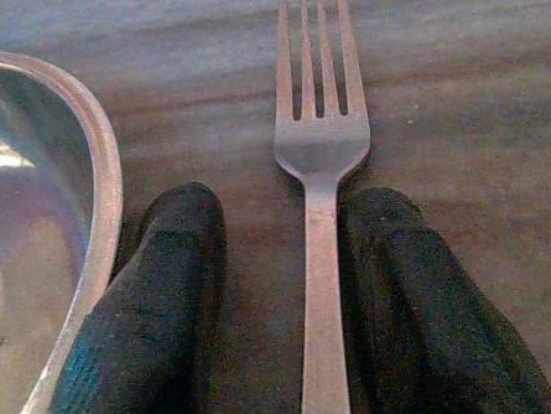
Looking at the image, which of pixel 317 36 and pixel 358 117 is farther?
pixel 317 36

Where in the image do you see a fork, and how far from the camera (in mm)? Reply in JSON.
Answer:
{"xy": [321, 139], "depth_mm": 114}

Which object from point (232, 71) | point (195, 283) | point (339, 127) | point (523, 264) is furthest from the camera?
point (232, 71)

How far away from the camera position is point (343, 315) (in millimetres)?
95

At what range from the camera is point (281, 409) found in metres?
0.082

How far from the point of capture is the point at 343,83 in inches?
4.97

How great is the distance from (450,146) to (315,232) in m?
0.036

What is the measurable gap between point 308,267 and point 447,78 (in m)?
0.061

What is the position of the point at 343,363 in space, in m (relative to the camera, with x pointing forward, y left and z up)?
(0.084, -0.011, -0.025)

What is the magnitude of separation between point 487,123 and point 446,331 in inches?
2.57

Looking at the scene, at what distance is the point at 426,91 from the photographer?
0.122 metres

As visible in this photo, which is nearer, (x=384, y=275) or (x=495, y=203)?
(x=384, y=275)

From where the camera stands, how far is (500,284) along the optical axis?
9.0cm

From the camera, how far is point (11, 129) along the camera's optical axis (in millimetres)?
131

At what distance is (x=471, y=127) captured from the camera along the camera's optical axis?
114 mm

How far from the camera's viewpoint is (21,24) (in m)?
0.179

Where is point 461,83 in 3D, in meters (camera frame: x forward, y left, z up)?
(0.121, -0.044, 0.030)
